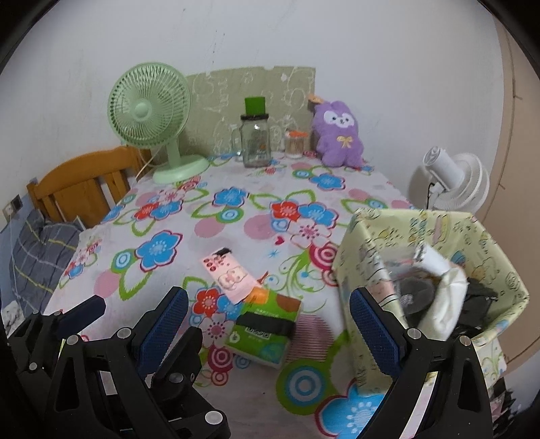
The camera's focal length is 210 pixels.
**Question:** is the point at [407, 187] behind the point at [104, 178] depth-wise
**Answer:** Yes

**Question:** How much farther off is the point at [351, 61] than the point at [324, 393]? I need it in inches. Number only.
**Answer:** 11.9

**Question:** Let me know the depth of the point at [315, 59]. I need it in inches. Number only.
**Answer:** 17.7

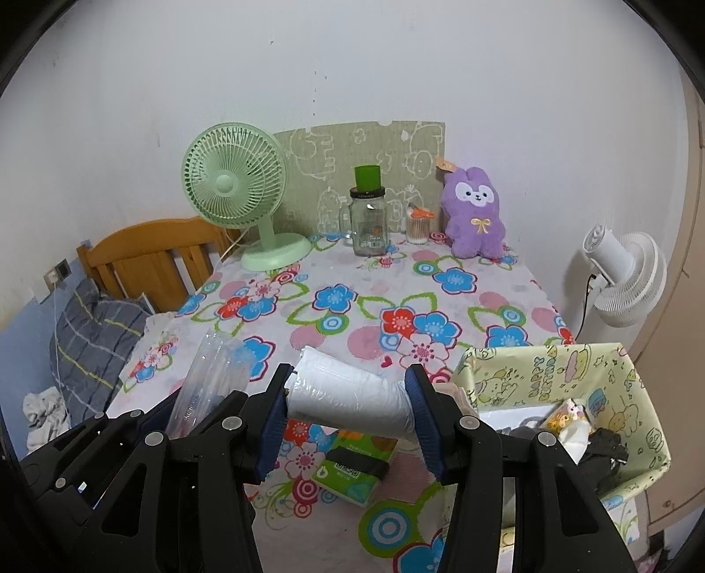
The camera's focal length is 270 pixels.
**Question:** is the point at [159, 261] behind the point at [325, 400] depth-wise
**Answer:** Yes

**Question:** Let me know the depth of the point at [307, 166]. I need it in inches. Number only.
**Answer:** 23.7

